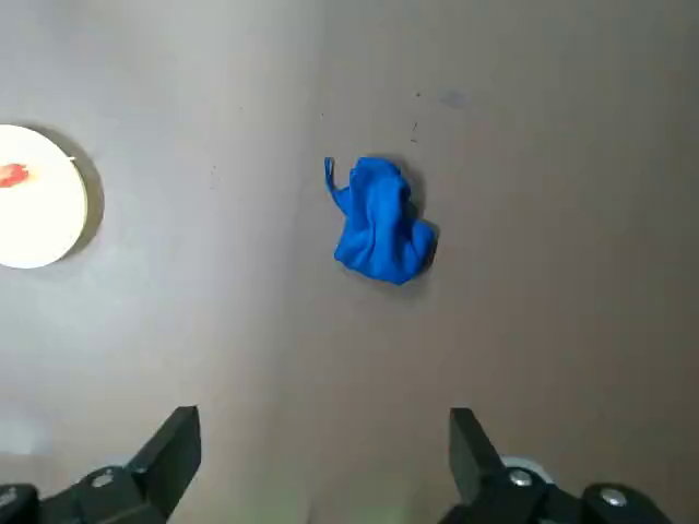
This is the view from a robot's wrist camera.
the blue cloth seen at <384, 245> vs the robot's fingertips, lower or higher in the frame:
higher
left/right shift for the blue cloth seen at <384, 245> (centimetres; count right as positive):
4.9
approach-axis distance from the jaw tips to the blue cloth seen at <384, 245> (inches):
14.6
